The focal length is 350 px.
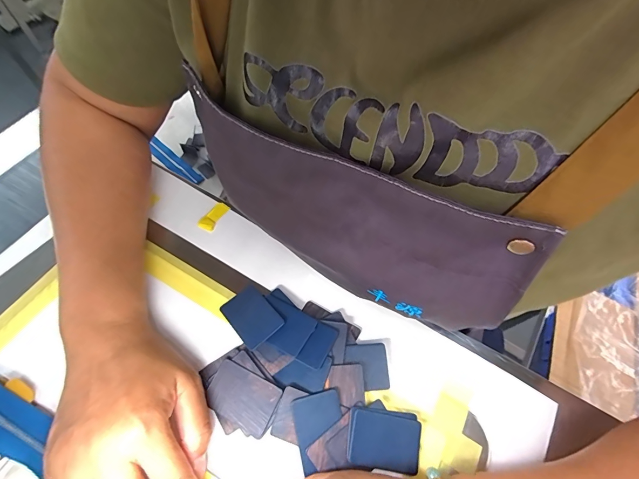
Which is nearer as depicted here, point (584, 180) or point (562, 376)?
point (584, 180)

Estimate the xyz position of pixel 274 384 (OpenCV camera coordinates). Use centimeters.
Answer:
(-3.4, 10.9, 26.2)

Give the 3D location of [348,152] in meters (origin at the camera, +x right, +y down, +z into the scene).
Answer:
(0.016, -0.049, 0.194)

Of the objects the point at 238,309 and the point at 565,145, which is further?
the point at 238,309

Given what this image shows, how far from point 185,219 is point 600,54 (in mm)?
325

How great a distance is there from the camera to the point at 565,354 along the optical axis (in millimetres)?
447

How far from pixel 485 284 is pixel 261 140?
153 millimetres

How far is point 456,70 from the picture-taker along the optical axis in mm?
153

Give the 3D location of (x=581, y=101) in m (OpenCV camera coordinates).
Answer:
(0.112, -0.059, 0.148)

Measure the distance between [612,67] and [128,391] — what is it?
11.67 inches

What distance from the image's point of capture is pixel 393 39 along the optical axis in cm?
15.8

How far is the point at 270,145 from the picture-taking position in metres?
0.198

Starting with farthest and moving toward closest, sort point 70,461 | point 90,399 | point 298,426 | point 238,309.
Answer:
1. point 238,309
2. point 298,426
3. point 90,399
4. point 70,461

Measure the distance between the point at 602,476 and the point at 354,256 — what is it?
7.58 inches

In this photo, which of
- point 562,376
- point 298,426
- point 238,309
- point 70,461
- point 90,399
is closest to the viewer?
point 70,461

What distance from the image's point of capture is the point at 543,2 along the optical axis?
0.133 m

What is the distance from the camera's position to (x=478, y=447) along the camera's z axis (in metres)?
0.256

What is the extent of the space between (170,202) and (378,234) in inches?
9.38

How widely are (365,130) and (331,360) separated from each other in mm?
177

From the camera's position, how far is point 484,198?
0.603 ft

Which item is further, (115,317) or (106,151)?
(106,151)

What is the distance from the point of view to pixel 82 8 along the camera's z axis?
0.794 ft

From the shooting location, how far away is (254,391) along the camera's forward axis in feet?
0.848
